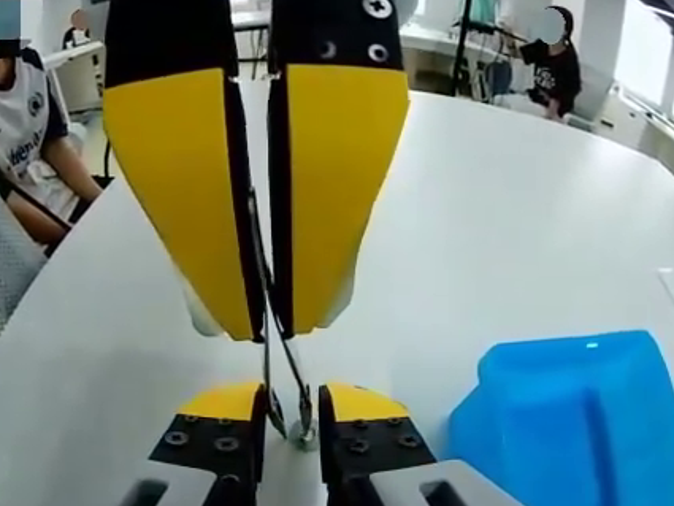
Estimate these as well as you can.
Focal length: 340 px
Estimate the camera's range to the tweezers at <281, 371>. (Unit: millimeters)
155 millimeters
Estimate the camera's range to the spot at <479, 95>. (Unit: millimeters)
1898 millimeters
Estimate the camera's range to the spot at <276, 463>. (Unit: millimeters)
121 millimeters
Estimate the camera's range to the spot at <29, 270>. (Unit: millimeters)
168 millimeters
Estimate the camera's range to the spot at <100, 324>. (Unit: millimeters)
156 millimeters
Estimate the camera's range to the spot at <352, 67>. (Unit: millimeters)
48 millimeters
